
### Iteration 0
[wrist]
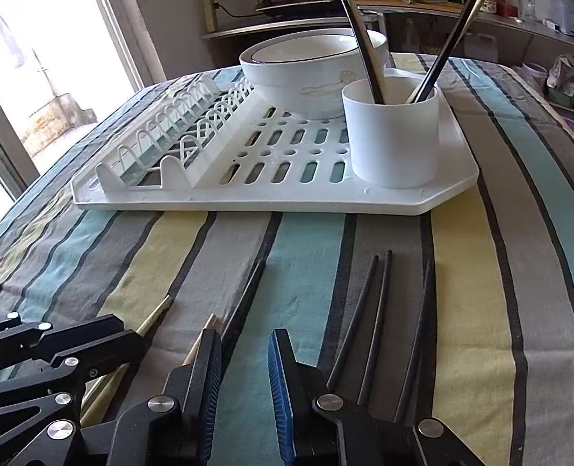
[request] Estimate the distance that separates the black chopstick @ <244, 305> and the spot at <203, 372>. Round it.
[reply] Around 9 cm, point to point.

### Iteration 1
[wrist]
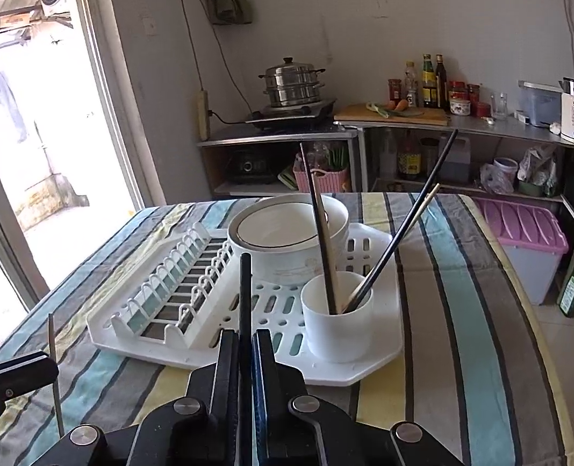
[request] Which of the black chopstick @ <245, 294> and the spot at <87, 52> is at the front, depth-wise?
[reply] The black chopstick @ <245, 294> is the nearer one.
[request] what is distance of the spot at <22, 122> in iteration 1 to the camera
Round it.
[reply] 197 cm, roughly.
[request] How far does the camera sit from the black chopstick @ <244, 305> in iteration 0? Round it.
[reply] About 18 cm from the camera.
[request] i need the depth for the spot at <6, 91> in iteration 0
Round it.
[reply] It's 173 cm away.
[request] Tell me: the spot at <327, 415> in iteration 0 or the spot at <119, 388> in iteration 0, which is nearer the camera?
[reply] Looks like the spot at <327, 415> in iteration 0.
